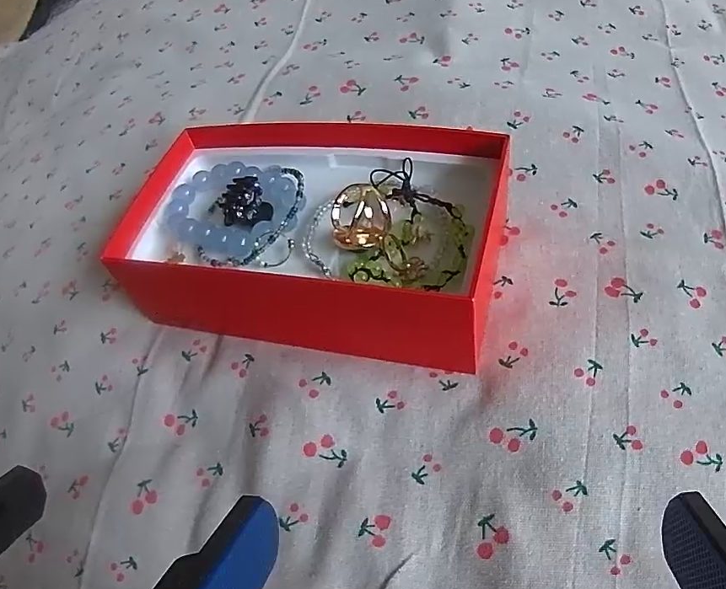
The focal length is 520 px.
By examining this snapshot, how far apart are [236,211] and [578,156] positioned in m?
0.184

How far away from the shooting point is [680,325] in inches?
7.87

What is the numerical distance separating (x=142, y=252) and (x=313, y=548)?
161 millimetres

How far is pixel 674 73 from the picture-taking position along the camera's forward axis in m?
0.304

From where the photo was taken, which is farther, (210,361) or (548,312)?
(210,361)

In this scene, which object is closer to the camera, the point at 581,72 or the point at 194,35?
the point at 581,72

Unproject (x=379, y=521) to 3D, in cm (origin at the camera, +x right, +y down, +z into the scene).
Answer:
(0.4, 8.7, 18.7)

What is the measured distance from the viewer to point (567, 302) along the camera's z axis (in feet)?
0.727

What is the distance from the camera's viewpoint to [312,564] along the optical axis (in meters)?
0.181

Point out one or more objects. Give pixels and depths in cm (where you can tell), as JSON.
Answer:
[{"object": "red box", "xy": [316, 318], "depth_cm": 21.2}, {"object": "blue bead bracelet", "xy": [191, 215]}]

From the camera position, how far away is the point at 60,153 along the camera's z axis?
15.37 inches

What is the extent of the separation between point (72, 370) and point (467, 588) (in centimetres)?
23.1

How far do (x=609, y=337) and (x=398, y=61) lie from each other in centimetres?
23.6

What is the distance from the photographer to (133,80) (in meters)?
0.421

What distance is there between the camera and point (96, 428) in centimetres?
23.7

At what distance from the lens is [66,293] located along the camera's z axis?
289mm

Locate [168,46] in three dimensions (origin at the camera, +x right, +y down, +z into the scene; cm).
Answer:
(-19.2, -23.3, 42.7)
